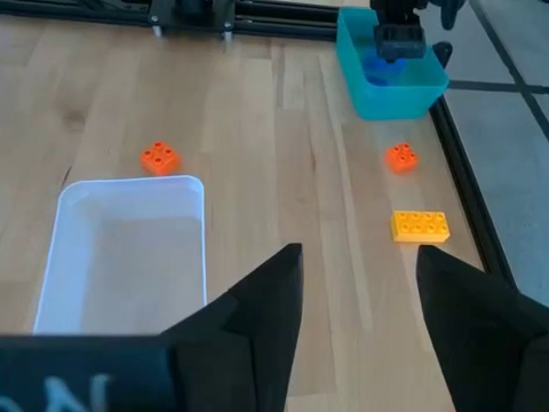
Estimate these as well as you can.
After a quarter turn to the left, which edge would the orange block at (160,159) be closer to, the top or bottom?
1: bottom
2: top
1
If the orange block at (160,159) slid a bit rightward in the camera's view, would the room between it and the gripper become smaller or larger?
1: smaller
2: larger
1
